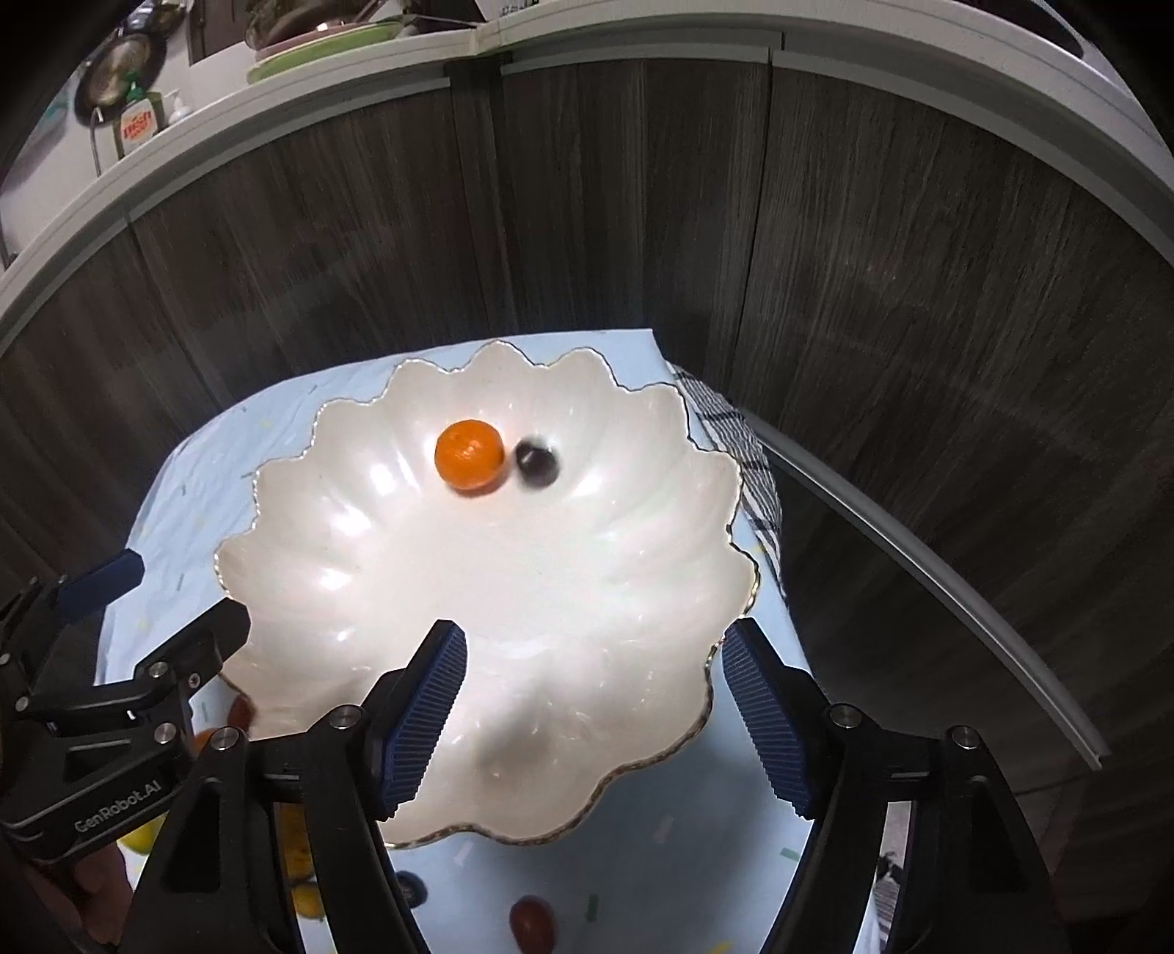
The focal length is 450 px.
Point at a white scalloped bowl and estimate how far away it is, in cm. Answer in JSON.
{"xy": [478, 624], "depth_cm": 23.2}
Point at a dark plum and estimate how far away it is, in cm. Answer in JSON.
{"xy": [536, 463], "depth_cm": 28.2}
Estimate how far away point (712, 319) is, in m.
0.366
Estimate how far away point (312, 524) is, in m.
0.251
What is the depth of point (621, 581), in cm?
24.2
